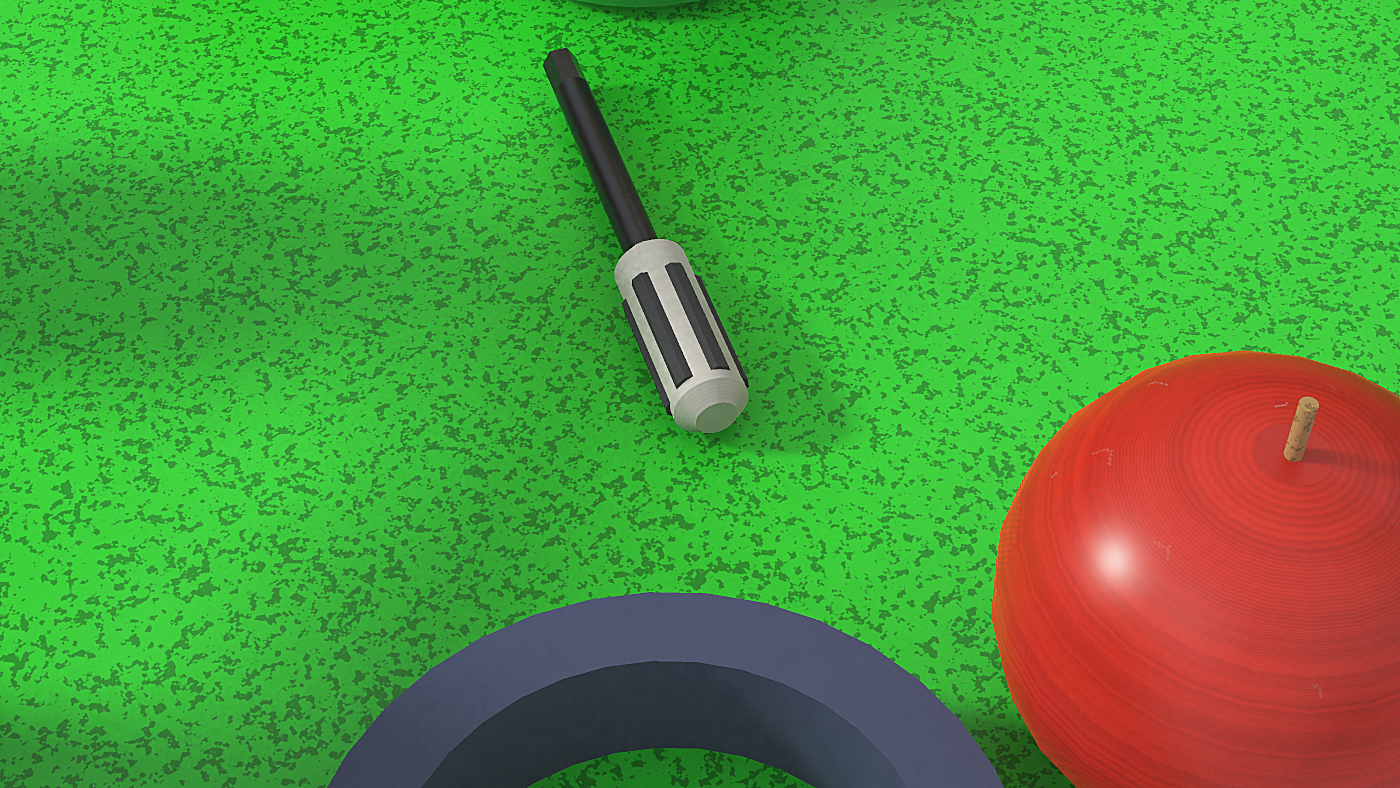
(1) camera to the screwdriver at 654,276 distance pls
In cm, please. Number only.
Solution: 37.5
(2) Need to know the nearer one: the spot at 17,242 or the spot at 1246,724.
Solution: spot at 1246,724
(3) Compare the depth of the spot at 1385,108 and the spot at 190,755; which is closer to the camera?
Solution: spot at 190,755
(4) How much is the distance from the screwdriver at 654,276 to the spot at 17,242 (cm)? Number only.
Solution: 12.5
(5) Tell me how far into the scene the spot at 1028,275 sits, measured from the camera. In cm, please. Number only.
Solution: 39.2
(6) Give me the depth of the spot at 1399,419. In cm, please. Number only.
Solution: 28.7
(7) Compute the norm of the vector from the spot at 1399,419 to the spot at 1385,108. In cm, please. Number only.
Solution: 15.2
